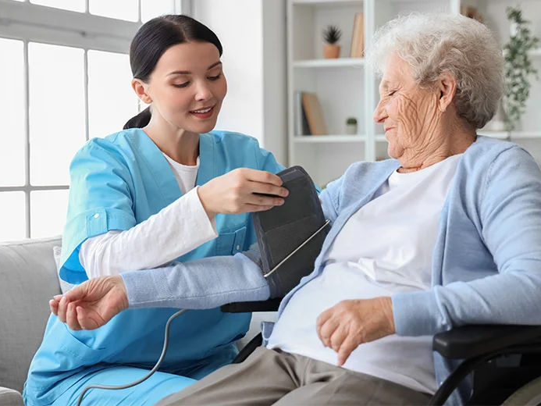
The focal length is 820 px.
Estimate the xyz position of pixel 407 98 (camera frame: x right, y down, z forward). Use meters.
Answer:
(0.28, -0.21, 1.64)

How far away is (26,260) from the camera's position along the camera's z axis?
2.41 meters

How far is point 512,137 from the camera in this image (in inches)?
152

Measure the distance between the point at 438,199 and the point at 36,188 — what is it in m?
2.04

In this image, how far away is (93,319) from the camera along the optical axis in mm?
1553

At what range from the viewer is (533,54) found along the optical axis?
3.82 meters

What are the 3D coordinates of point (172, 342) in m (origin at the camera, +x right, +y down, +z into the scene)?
(-0.22, 0.31, 1.84)

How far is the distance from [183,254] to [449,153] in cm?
57

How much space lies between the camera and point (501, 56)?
5.44ft

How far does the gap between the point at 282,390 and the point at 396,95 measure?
0.63m

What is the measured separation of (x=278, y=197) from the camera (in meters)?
1.63

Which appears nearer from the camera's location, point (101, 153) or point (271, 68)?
point (101, 153)

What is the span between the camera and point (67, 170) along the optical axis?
3.34 m

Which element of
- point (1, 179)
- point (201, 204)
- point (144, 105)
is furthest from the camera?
point (144, 105)

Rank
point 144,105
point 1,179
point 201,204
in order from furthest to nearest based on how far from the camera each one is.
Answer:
1. point 144,105
2. point 1,179
3. point 201,204

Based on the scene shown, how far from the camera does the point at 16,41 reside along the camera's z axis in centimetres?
305

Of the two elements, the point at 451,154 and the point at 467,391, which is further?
the point at 451,154

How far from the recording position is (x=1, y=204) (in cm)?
303

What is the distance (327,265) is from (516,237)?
0.41 meters

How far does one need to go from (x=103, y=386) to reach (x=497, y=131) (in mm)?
2702

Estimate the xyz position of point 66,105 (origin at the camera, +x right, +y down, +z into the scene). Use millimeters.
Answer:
(-817, -390, 3326)

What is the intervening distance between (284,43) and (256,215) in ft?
8.88

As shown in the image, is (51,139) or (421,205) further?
(51,139)
